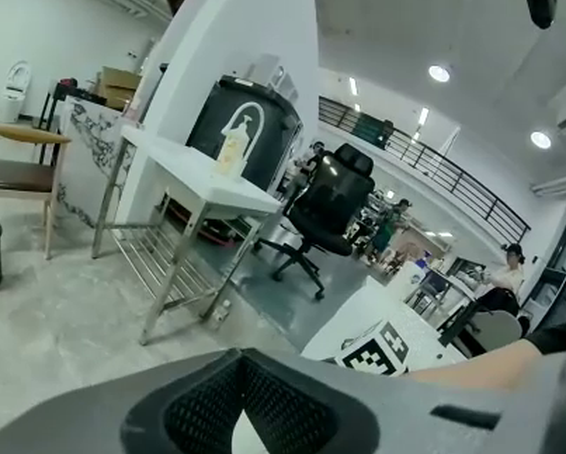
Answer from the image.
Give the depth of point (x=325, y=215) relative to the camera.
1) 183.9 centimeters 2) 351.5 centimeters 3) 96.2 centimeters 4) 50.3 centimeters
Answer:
1
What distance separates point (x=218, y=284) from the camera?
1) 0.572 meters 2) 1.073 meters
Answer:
2
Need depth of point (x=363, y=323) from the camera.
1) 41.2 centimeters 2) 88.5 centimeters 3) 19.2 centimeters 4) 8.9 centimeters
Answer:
1
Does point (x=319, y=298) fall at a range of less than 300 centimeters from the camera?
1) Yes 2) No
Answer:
1
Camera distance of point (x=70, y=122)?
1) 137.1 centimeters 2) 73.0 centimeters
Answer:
2
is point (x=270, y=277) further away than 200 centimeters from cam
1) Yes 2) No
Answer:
2
